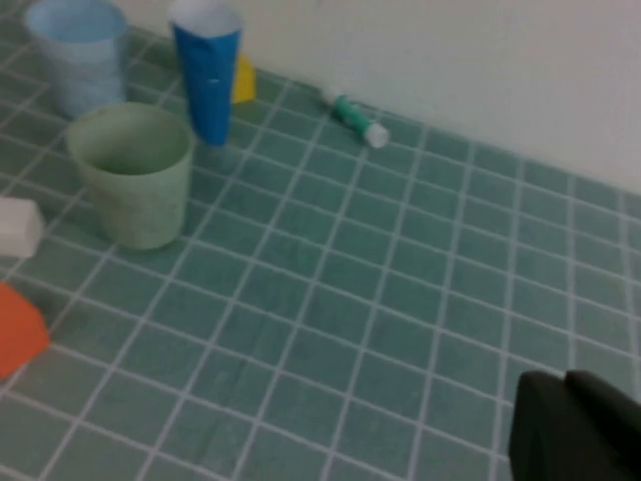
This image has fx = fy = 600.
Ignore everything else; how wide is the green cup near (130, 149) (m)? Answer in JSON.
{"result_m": 0.076}
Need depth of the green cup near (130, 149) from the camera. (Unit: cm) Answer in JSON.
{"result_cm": 45.1}
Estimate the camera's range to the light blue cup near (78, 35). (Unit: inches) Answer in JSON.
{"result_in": 20.4}
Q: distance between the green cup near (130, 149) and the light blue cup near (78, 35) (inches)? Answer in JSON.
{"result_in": 5.6}
